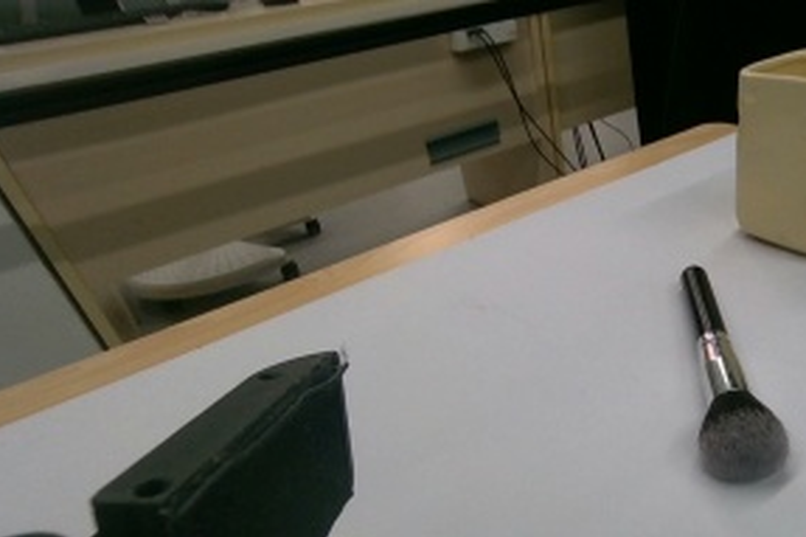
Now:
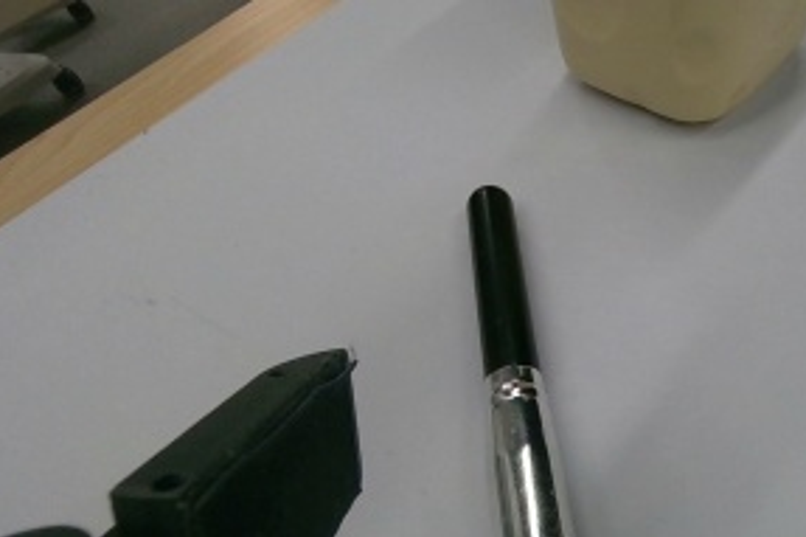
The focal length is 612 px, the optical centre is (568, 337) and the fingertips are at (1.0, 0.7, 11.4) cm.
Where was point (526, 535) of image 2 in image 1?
[724, 388]
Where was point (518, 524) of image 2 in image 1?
[720, 385]
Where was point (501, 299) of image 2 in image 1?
[704, 311]
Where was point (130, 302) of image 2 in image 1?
[467, 307]
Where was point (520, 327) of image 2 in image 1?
[717, 321]
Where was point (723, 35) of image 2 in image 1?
out of view
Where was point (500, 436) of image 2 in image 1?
[708, 353]
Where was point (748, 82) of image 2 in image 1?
out of view
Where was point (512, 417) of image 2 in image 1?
[714, 347]
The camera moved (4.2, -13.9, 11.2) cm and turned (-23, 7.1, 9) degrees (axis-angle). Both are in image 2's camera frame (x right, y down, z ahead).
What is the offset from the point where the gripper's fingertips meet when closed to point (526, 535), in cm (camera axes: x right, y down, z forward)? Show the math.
In image 1: (724, 388)
Lens distortion: small
Without the rotation = (724, 388) rotated by (23, -7.1, -9) degrees = (637, 117)
Disparity in y = 117 − 535 = -418 px
Pixels from centre = 117 − 337 = -220 px
Depth = (focal length × move down − pixels from centre × move ahead) / disparity = (612 × (-13.9) − (-220) × 11.2) / (-418) = (-8506.8 − (-2464)) / (-418) = -6042.8 / (-418) = 14.5 cm
Right of the camera = (x − centre x) × depth / focal length = (526 − 568) × 14.5 / 612 = -1.0 cm
Down from the camera = (y − centre y) × depth / focal length = (535 − 337) × 14.5 / 612 = 4.7 cm
Offset = (right, down, depth) − fingertips = (-1.0, 4.7, 14.5) − (1.0, 0.7, 11.4) = (-2.0, 4.0, 3.1) cm
Between the fingers? no
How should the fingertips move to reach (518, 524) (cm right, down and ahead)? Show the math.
In image 1: (720, 385)
Lens distortion: small
Without the rotation = (720, 385) rotated by (23, -7.1, -9) degrees = (633, 115)
Disparity in y = 115 − 524 = -409 px
Pixels from centre = 115 − 337 = -222 px
Depth = (focal length × move down − pixels from centre × move ahead) / disparity = (612 × (-13.9) − (-222) × 11.2) / (-409) = (-8506.8 − (-2486.4)) / (-409) = -6020.4 / (-409) = 14.7 cm
Right of the camera = (x − centre x) × depth / focal length = (518 − 568) × 14.7 / 612 = -1.2 cm
Down from the camera = (y − centre y) × depth / focal length = (524 − 337) × 14.7 / 612 = 4.5 cm
Offset = (right, down, depth) − fingertips = (-1.2, 4.5, 14.7) − (1.0, 0.7, 11.4) = (-2.2, 3.8, 3.3) cm
Between the fingers? no
